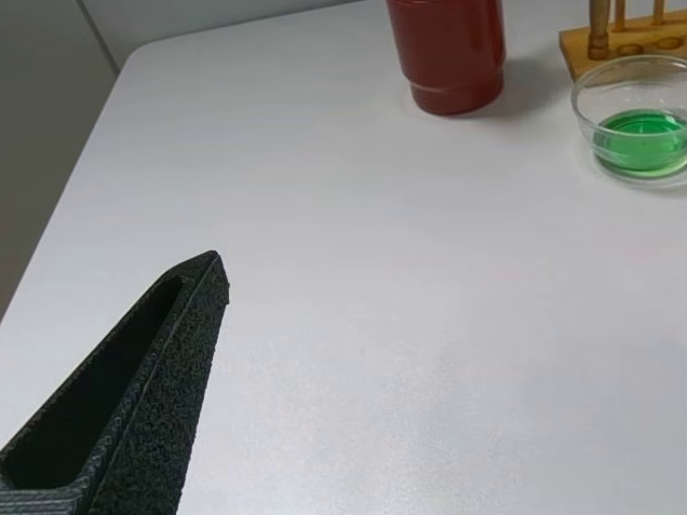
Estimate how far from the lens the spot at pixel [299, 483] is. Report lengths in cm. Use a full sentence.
The spot at pixel [299, 483] is at a depth of 31.9 cm.
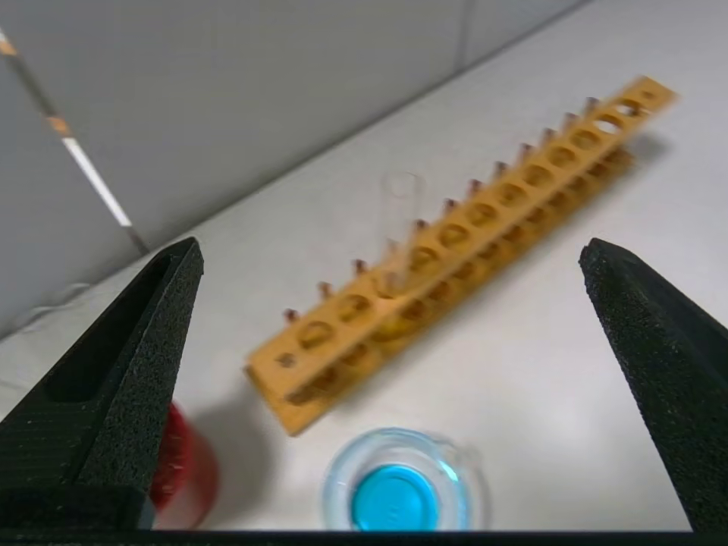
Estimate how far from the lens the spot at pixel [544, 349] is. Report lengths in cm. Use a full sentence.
The spot at pixel [544, 349] is at a depth of 39.2 cm.
